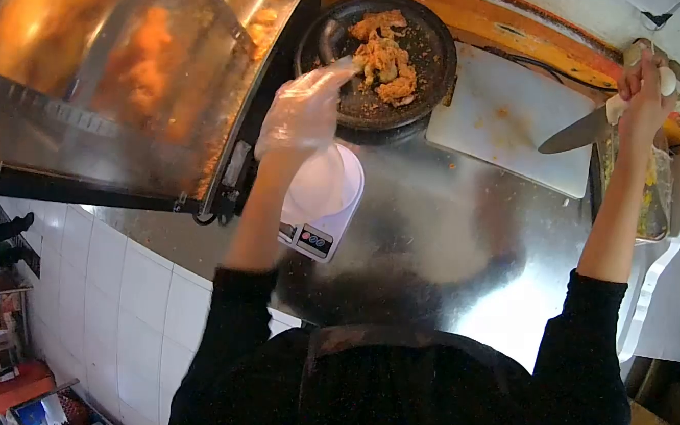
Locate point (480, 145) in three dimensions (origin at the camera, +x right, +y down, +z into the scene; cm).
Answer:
(25.6, -12.4, 52.8)

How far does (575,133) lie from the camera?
36.8 centimetres

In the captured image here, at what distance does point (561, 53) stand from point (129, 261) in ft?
7.071

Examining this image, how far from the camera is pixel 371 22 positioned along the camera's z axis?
49.4 centimetres

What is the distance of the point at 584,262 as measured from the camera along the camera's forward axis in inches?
12.61

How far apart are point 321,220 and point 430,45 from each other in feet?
1.253

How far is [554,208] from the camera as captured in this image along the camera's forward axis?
19.81 inches

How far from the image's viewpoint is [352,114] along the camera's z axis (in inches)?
20.74

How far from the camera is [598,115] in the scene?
293 millimetres

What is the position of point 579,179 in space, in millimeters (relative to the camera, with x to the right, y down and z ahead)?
(468, -64, 483)

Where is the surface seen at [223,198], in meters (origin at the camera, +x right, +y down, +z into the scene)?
(-0.203, -0.023, 0.521)

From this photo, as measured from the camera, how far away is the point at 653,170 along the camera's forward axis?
41.3 cm

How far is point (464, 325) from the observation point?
502mm

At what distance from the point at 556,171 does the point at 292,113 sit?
0.492 meters

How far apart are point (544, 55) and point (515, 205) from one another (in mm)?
332

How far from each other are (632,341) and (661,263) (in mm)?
231

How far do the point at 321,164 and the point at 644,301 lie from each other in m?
0.897

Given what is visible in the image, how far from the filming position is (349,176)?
0.519m
